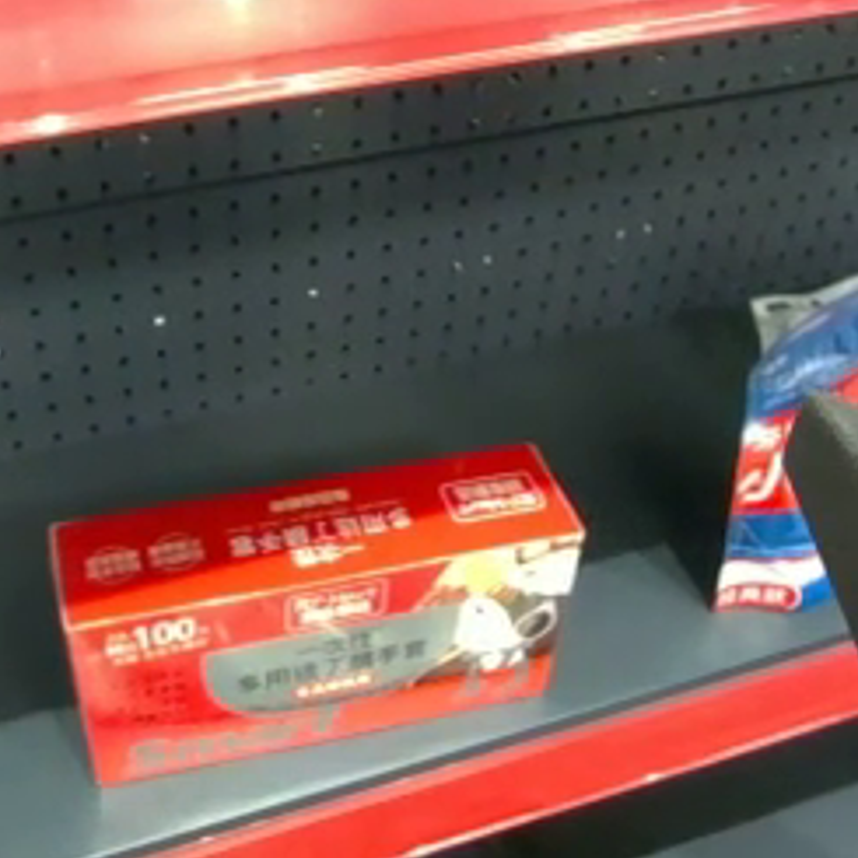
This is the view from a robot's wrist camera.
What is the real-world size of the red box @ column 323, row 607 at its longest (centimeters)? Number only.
23.7
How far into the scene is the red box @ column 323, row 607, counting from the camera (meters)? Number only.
0.517
